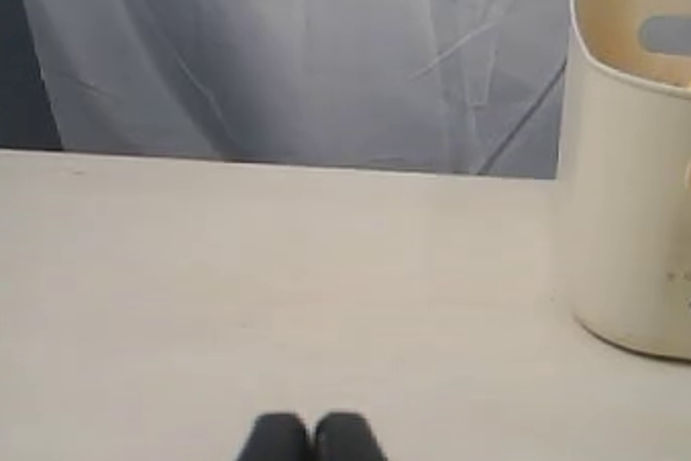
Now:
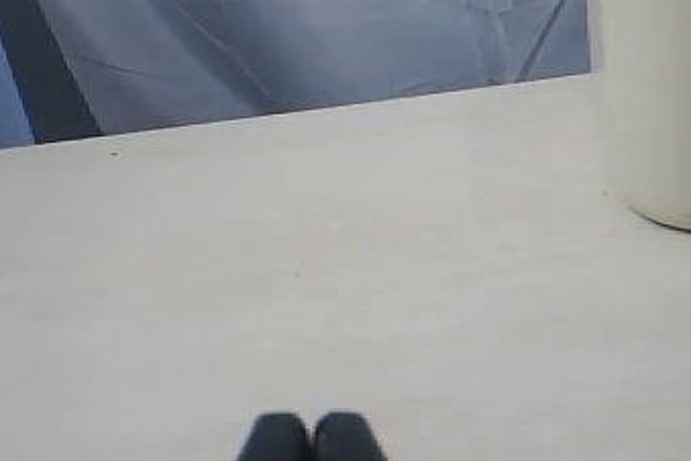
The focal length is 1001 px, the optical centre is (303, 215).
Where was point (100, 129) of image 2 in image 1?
[63, 144]
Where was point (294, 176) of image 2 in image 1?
[256, 229]
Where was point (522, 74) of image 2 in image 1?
[485, 168]
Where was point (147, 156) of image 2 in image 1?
[113, 182]
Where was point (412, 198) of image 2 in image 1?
[369, 272]
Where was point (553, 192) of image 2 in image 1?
[504, 290]
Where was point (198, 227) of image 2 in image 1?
[155, 262]
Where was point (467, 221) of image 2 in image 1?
[419, 303]
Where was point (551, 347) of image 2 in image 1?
[484, 442]
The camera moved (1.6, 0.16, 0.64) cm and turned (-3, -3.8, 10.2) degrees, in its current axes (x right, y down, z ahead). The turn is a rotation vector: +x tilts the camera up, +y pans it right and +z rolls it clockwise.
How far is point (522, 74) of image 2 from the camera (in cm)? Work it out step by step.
Match in image 1: (485, 168)
Lens distortion: small
With the camera's turn undone = (485, 168) rotated by (3, 3.8, -10.2) degrees = (539, 76)
Parallax in x = 539 - 522 = 17 px
Pixels from centre = 539 - 303 = 236 px
Depth = (focal length * move right - pixels from centre * move ahead) / parallax = (1001 * 1.6 - 236 * 0.64) / 17 = (1601.6 - 151.04) / 17 = 1450.56 / 17 = 85.3 cm
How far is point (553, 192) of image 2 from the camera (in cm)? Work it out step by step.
Match in image 1: (504, 290)
Lens distortion: small
With the camera's turn undone = (504, 290) rotated by (3, 3.8, -10.2) degrees = (579, 195)
Parallax in x = 579 - 553 = 26 px
Pixels from centre = 579 - 303 = 276 px
Depth = (focal length * move right - pixels from centre * move ahead) / parallax = (1001 * 1.6 - 276 * 0.64) / 26 = (1601.6 - 176.64) / 26 = 1424.96 / 26 = 54.8 cm
